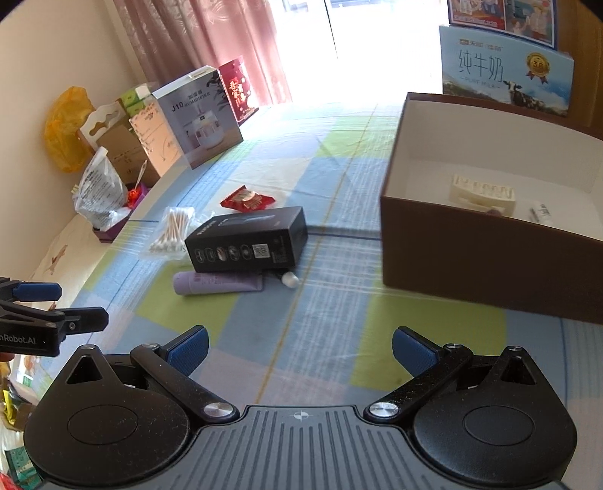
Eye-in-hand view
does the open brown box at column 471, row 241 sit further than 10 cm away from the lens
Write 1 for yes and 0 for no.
1
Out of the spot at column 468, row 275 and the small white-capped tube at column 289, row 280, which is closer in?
the spot at column 468, row 275
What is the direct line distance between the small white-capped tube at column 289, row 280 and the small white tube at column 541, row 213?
33.2 cm
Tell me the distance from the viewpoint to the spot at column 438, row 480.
3.5 cm
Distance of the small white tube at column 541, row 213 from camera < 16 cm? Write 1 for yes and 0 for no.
0
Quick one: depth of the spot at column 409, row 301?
27.2 cm
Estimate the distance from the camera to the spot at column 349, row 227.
35.5 cm
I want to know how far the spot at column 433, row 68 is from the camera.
121.8 cm
